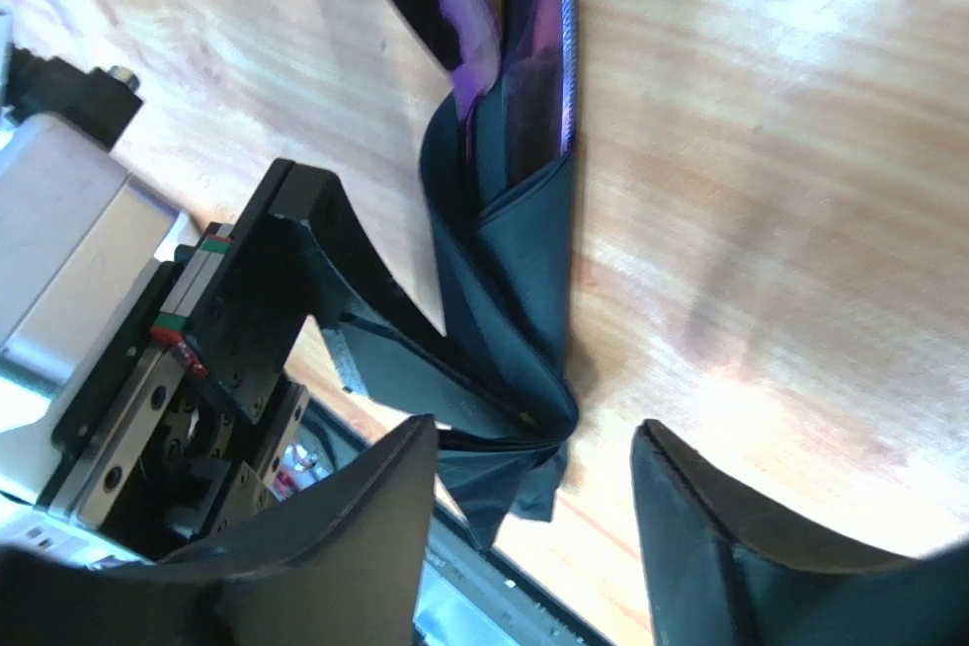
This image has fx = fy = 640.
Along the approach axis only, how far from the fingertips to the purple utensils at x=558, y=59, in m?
0.054
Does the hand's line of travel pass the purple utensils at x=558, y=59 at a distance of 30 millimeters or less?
No
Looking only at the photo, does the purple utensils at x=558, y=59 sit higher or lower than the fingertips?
Higher
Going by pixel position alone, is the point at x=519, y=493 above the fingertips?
No
